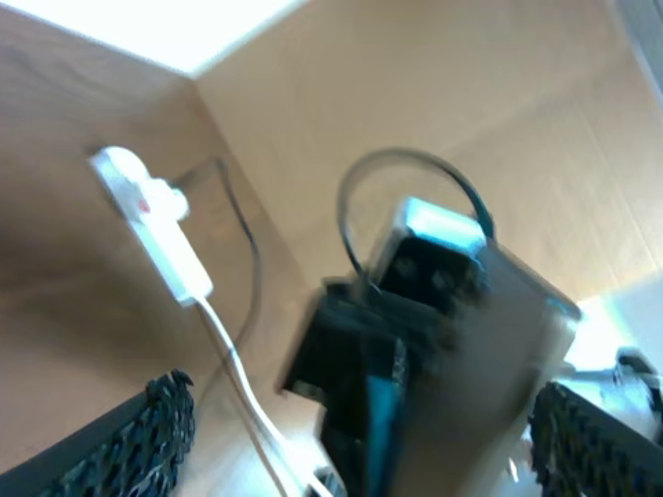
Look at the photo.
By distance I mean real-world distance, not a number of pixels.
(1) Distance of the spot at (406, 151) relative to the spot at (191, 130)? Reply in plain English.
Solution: The spot at (191, 130) and the spot at (406, 151) sit about 41.7 cm from each other.
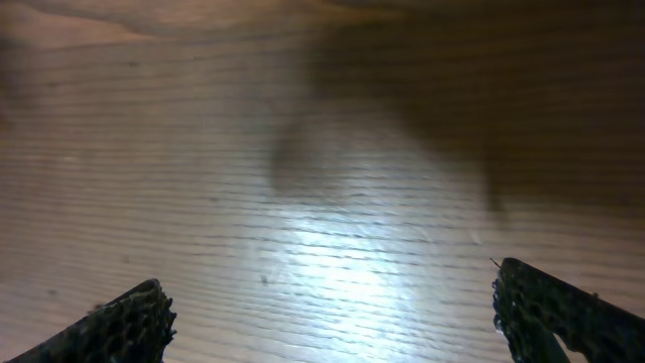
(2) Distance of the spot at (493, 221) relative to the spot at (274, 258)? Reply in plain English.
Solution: The spot at (274, 258) and the spot at (493, 221) sit about 9.3 cm from each other.
